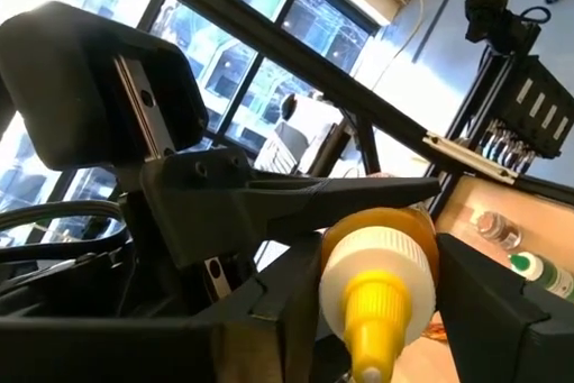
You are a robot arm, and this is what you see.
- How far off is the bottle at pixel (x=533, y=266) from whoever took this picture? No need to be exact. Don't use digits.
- three hundred seventy-seven millimetres
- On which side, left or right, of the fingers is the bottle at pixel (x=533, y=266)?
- right
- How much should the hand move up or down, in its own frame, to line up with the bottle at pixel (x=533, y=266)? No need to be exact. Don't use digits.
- down: one hundred fifty-three millimetres
